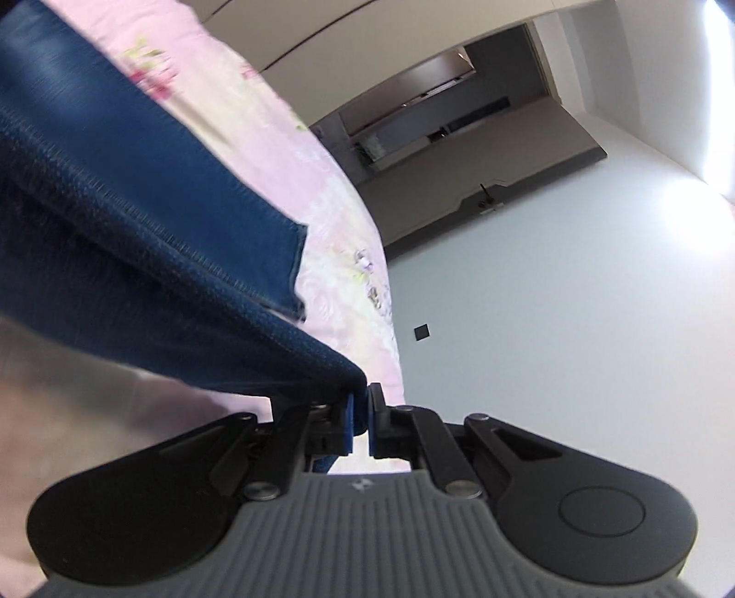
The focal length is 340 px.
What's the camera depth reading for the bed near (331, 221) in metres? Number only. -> 0.65
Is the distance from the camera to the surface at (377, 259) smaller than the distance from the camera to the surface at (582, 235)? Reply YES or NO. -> YES
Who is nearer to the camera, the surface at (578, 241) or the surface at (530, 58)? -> surface at (578, 241)
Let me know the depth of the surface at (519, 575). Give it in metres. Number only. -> 0.03
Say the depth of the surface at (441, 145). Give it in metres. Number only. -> 2.38
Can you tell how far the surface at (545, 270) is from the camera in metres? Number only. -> 1.70
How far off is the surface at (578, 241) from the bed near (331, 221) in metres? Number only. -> 1.63
